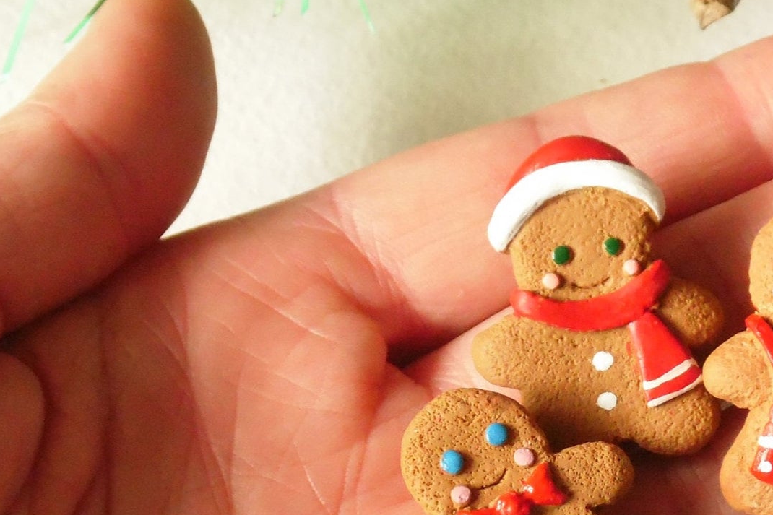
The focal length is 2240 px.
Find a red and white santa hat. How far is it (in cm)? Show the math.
Location: (566, 178)
Edges: (497, 204), (640, 170)
Size in pixels = sqrt((640 - 497)^2 + (204 - 170)^2) = 147 px
True size: about 1.7 cm
Distance from the camera = focal length * true size / size in pixels = 2240 * 1.7 / 147 = 25.9 cm
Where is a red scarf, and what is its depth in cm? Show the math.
Location: (640, 324)
Edges: (514, 291), (701, 370)
Size in pixels = sqrt((701 - 514)^2 + (370 - 291)^2) = 203 px
True size: about 2.3 cm
Distance from the camera = focal length * true size / size in pixels = 2240 * 2.3 / 203 = 25.4 cm
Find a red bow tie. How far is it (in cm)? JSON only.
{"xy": [512, 507], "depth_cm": 24.4}
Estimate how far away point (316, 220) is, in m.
0.269
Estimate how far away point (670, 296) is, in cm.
25.2
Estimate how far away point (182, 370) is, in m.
0.260
